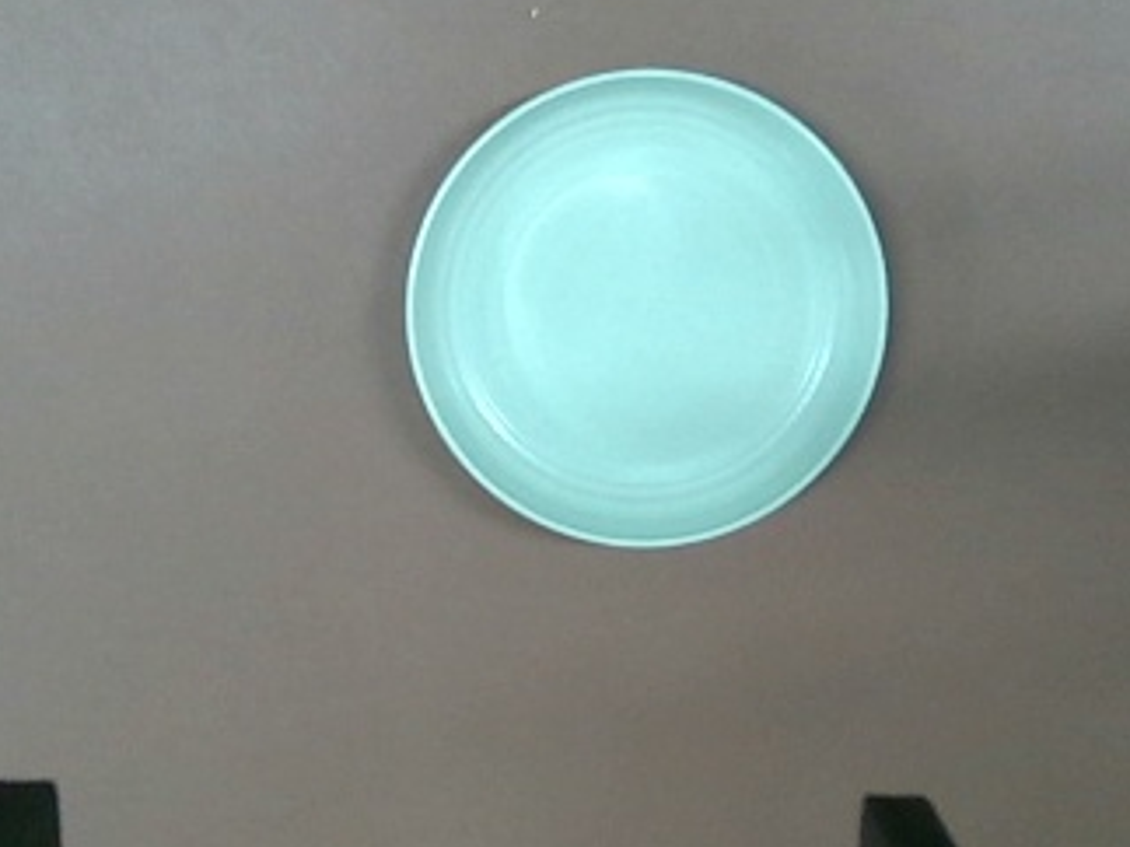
width across the mint-green plate ... 18.5 cm
measured depth of the mint-green plate ... 53.7 cm
